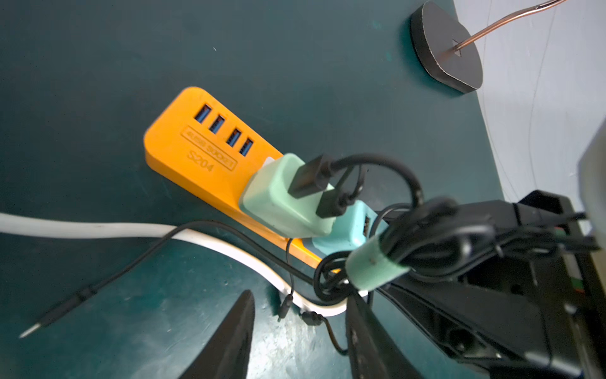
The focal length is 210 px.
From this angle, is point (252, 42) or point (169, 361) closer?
point (169, 361)

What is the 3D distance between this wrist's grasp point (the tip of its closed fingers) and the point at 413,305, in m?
0.065

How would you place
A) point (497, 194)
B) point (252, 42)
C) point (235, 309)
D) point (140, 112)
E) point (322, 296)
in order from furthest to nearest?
point (497, 194), point (252, 42), point (140, 112), point (322, 296), point (235, 309)

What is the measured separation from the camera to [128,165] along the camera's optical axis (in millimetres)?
124

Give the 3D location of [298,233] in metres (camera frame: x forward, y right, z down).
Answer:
(0.126, -0.001, 0.027)

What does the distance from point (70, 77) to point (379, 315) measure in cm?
29.4

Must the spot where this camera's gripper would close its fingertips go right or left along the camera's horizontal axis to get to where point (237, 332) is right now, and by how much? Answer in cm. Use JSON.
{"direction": "left", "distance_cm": 2.0}

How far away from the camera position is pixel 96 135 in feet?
0.388

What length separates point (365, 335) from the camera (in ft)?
0.226

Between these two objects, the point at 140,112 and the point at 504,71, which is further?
the point at 504,71

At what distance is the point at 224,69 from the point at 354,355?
0.181 metres

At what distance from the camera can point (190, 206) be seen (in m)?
0.138

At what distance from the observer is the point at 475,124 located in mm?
415

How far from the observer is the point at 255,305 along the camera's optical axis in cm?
15.5

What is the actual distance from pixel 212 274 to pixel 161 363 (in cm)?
5.0

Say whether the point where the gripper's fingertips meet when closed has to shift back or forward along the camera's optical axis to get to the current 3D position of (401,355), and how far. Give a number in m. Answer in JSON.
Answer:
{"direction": "back", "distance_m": 0.038}

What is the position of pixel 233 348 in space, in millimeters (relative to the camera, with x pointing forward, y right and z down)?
(63, -20, 46)

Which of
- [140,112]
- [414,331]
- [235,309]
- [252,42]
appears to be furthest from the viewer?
[414,331]

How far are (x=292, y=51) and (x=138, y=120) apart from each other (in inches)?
5.47

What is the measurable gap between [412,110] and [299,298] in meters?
0.275

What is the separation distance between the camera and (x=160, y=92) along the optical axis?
5.40 inches

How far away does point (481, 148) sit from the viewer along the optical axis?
16.47 inches

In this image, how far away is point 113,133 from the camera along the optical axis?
4.81 inches

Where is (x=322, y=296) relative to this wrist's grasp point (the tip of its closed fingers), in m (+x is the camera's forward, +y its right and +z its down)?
(0.012, 0.011, 0.003)

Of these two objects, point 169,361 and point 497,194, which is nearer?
point 169,361

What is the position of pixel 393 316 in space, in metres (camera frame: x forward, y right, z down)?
(0.229, 0.102, 0.134)

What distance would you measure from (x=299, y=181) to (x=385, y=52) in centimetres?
26.0
